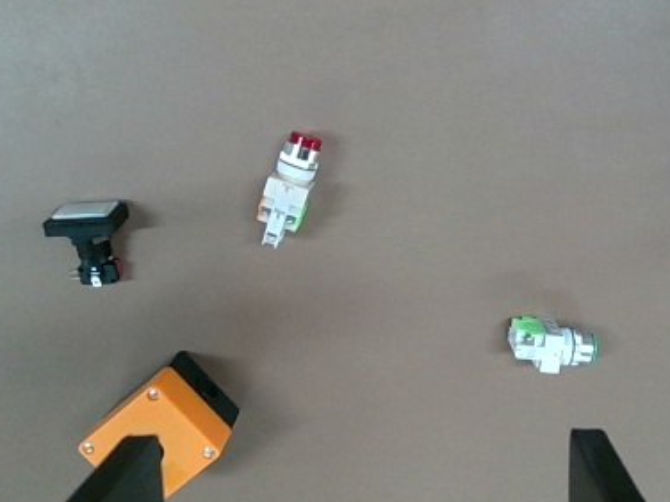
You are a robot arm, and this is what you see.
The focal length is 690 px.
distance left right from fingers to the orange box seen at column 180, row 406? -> 0.155 metres left
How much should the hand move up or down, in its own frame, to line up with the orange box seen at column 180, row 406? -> 0.122 metres down
